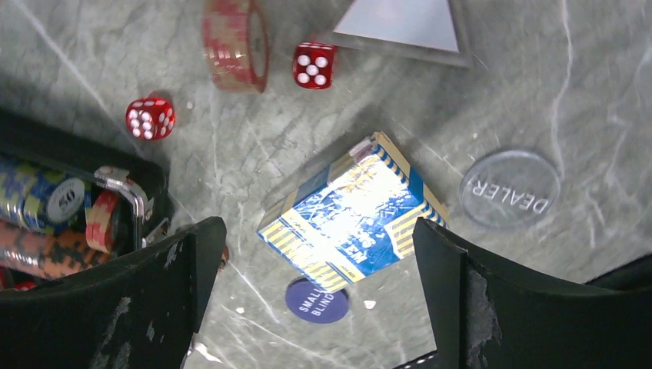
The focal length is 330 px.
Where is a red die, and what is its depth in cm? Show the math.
Location: (313, 53)
Edge pixels: (310, 88), (316, 42)
Apparent size = √((316 - 310)² + (88 - 42)²) = 46 px
True size ≈ 2.0 cm
Depth = focal length × true size / apparent size = 330 × 2.0 / 46 = 14.3 cm
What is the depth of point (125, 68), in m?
0.17
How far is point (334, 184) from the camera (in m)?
0.17
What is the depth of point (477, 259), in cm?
9.3
